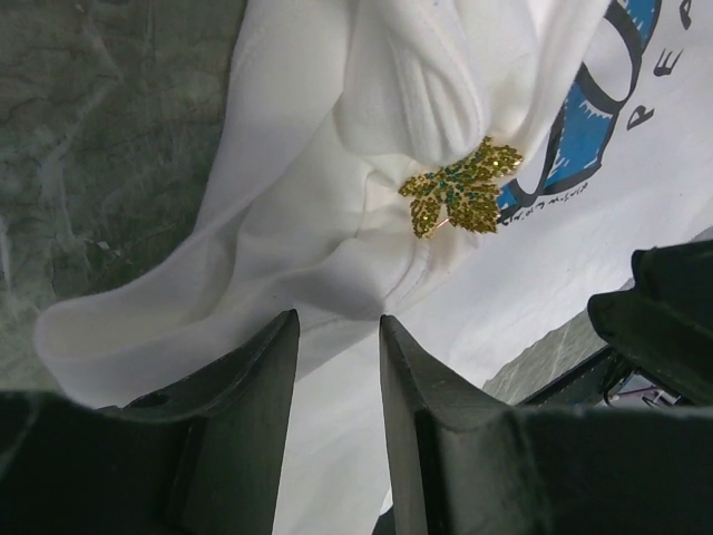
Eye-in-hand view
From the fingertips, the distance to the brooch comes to 6 cm.
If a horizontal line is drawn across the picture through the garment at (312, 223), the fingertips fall below it.
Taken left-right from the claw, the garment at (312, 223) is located 1 cm left.
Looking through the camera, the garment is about 15 cm away.
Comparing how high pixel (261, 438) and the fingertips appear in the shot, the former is lower.
